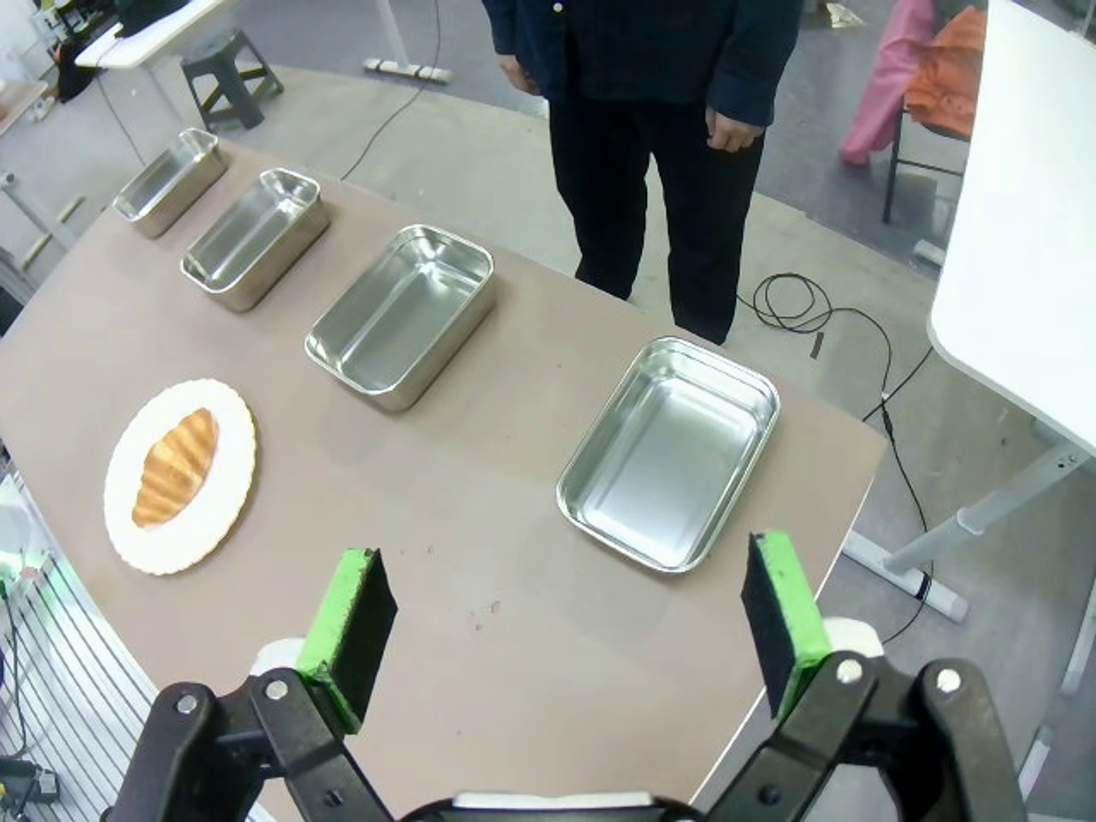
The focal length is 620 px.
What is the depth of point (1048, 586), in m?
1.141
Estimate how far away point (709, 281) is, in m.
1.256
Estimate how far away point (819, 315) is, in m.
1.575
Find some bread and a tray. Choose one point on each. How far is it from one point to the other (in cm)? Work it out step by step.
Bread: pixel (177, 463), depth ≈ 55.4 cm
Tray: pixel (413, 309), depth ≈ 63.8 cm
Offset in the image plane ≈ 28.7 cm
Depth offset = 63.8 − 55.4 = 8.4 cm
Total distance = √(offset in the image plane² + depth offset²) = √(28.7² + 8.4²) = 29.9 cm
